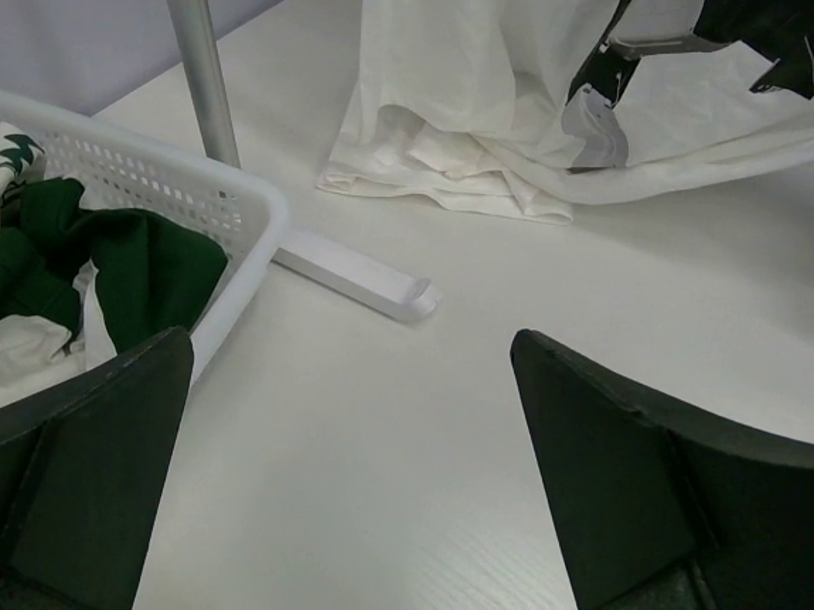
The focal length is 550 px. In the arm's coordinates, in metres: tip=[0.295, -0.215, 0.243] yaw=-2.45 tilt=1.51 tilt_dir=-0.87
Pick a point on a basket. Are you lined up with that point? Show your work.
Basket: pixel (129, 170)
Where the gripper would land, going straight down: (375, 536)
Error right in the picture ≈ -0.179 m
Error up in the picture ≈ 0.231 m
Picture right, in the arm's axes = (cos(yaw), sin(yaw)) = (cos(-2.45), sin(-2.45)) = (-0.770, -0.638)
Picture up, in the arm's axes = (-sin(yaw), cos(yaw)) = (0.638, -0.770)
Move = error right × picture right + error up × picture up = -0.179 × (-0.770, -0.638) + 0.231 × (0.638, -0.770) = (0.285, -0.064) m
Goal = tip + move = (0.295, -0.215) + (0.285, -0.064) = (0.580, -0.279) m
Distance to move = √(0.285² + (-0.064)²) = 0.292 m
Lined up (within 0.02 m)? 0.292 ≥ 0.02, so no
